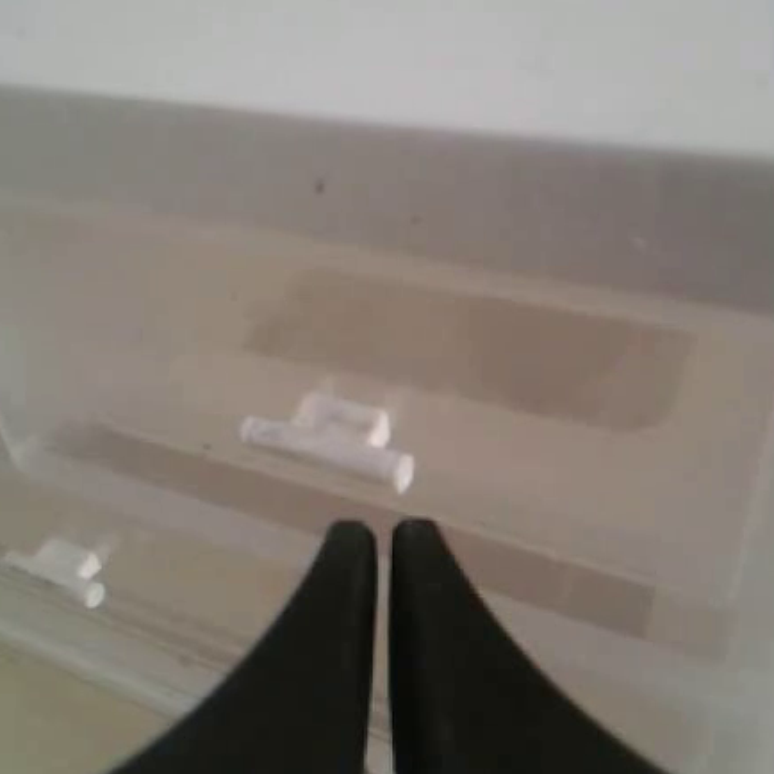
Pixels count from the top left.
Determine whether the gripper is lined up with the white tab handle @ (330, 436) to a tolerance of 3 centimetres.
Yes

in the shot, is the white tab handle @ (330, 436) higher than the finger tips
Yes

